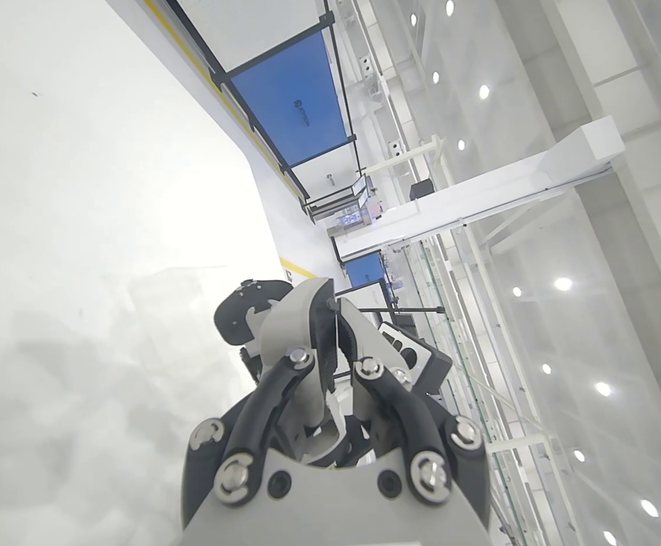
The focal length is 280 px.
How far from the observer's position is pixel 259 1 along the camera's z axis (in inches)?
70.56

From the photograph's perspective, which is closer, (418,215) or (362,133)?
(418,215)

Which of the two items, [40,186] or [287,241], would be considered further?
[287,241]

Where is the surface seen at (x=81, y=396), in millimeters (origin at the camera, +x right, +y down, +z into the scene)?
(-162, 80, 163)

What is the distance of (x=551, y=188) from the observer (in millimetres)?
3026

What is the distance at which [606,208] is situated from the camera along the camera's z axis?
269.8 centimetres

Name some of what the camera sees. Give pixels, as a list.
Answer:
- zip tie (332, 305)

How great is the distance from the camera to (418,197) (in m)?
4.142

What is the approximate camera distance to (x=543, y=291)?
3661mm

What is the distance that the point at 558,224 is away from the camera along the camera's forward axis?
3267mm

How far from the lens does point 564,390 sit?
11.603ft

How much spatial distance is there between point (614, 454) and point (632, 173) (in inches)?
129.86

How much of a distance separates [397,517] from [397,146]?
19.258 ft

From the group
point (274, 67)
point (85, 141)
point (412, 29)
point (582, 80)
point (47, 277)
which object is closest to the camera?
point (47, 277)

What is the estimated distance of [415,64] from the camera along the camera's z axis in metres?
5.208

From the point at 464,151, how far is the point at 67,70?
5.462 m

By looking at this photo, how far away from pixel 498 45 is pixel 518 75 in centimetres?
54.1

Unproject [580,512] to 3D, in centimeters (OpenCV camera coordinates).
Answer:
(389.3, 369.4, 345.9)
